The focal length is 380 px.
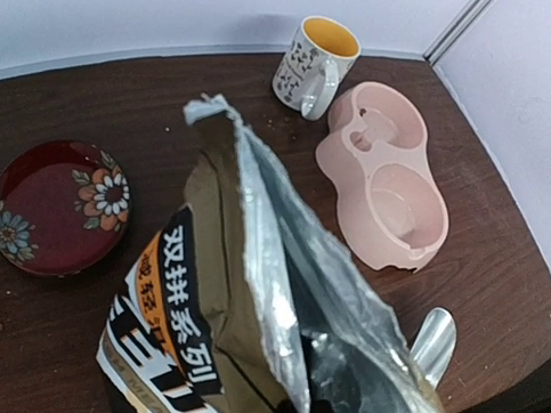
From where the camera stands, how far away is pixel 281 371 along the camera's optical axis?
0.275ft

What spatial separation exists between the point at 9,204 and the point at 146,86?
0.782 feet

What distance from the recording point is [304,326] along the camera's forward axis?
0.098 metres

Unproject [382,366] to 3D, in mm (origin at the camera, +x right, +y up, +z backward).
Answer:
(29, -44, -96)

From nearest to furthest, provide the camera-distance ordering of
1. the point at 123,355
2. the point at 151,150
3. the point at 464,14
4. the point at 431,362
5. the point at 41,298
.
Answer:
the point at 123,355
the point at 41,298
the point at 431,362
the point at 151,150
the point at 464,14

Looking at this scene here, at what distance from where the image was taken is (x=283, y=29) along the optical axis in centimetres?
60.6

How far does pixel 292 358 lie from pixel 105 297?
0.320 meters

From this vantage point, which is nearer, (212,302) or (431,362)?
(212,302)

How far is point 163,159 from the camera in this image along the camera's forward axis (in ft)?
1.454

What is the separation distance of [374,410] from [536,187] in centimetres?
77.3

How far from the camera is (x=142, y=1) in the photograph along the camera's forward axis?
0.453 m

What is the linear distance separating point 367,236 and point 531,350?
37.1 centimetres

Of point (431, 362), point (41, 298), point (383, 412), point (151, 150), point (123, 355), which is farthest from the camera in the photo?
point (151, 150)

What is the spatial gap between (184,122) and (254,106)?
0.108 meters

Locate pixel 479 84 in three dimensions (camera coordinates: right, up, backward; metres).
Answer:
(0.450, 0.275, -0.743)

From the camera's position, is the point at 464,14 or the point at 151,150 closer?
the point at 151,150

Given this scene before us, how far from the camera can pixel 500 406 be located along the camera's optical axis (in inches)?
3.33

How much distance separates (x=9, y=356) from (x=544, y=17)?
3.209 ft

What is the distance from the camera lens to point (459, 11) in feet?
2.307

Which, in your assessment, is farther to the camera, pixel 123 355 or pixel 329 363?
pixel 123 355

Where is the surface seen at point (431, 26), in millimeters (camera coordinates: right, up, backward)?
(336, 397, -731)

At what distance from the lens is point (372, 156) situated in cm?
48.9

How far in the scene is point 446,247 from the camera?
53.6cm
